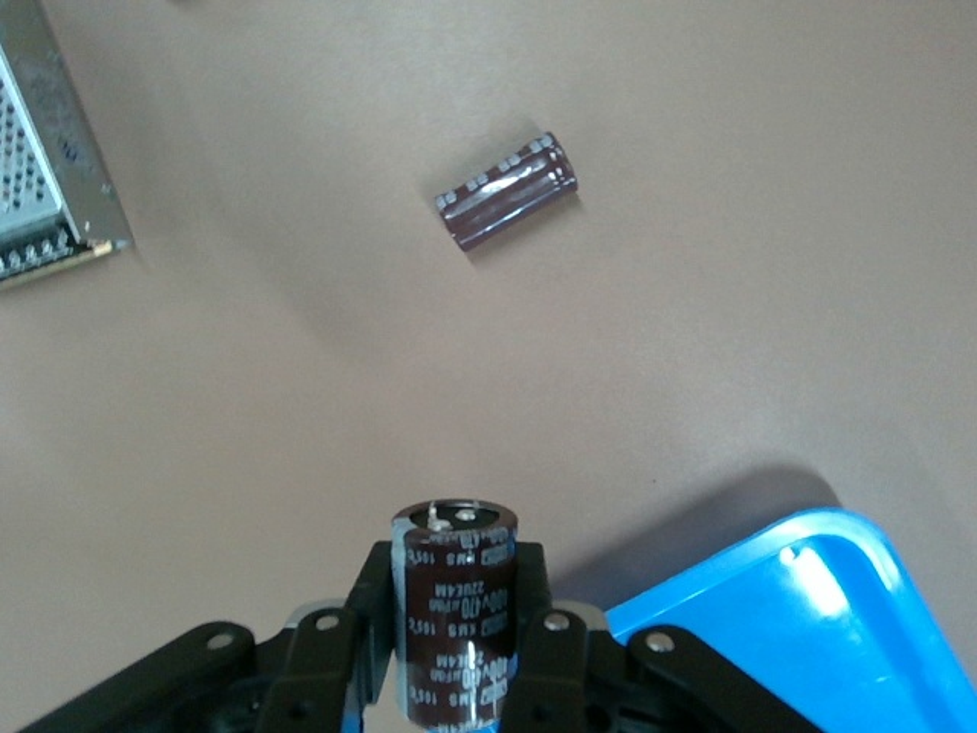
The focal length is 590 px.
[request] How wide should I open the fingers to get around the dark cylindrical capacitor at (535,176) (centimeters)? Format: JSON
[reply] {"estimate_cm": 2.5}
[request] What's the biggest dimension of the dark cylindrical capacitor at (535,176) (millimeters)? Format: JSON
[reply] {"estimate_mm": 60}
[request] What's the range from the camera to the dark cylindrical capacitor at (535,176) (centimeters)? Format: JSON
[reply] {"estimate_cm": 26.1}
